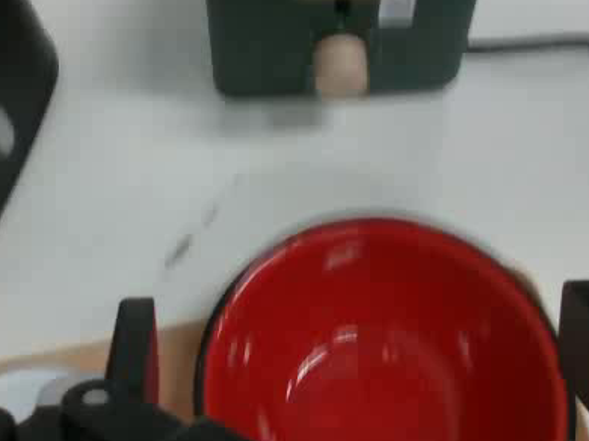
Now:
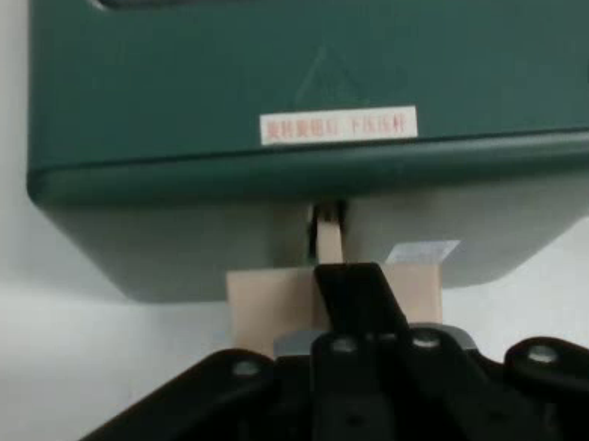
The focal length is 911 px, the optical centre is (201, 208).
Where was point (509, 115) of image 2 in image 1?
out of view
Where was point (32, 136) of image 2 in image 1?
out of view
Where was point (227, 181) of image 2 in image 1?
out of view
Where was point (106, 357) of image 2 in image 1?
[203, 130]
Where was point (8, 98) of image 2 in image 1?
out of view
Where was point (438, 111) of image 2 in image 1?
out of view
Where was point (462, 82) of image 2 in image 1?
out of view
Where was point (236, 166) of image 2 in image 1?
out of view
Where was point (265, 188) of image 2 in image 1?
out of view
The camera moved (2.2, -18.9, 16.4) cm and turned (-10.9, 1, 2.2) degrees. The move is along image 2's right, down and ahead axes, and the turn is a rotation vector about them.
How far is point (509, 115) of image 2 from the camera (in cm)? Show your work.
Same point in image 1: out of view, so can't triangulate
Depth ≈ 17.3 cm
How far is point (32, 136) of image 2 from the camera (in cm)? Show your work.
Same point in image 1: out of view, so can't triangulate
Depth ≈ 18.4 cm
